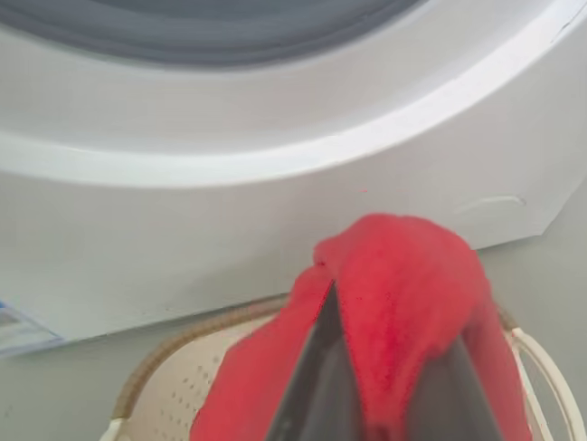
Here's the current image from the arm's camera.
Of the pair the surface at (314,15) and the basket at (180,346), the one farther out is the basket at (180,346).
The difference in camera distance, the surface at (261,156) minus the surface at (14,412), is -172 millimeters.
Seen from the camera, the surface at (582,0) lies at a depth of 238 millimeters.
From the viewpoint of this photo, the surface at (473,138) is 322 millimeters away.
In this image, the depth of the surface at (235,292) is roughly 477 millimeters.
